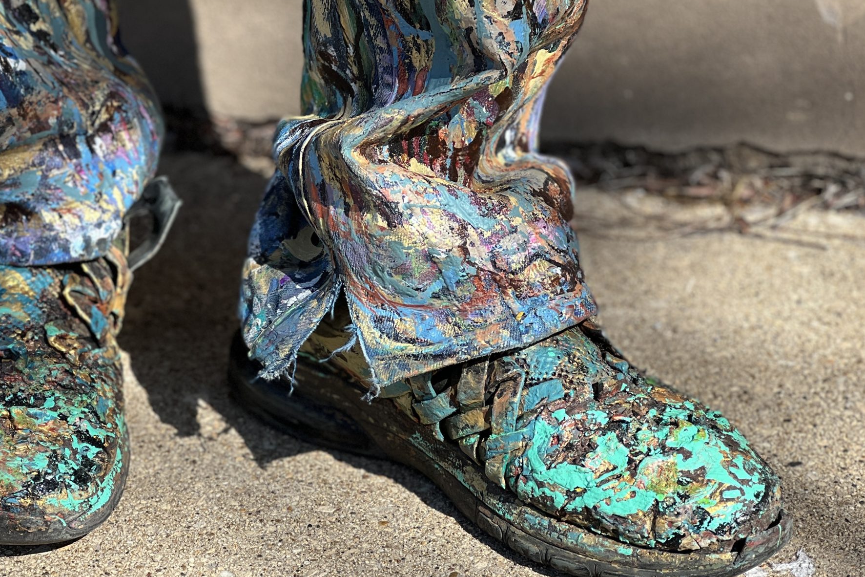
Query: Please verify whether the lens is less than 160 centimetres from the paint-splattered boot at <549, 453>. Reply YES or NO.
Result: YES
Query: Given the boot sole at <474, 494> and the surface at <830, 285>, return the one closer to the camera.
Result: the boot sole at <474, 494>
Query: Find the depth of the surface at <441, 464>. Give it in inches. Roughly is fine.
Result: roughly 36 inches
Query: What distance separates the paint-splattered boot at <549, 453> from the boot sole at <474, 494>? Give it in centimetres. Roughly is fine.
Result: roughly 5 centimetres
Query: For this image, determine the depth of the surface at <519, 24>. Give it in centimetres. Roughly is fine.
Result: roughly 85 centimetres
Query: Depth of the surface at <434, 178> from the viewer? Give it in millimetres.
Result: roughly 884 millimetres
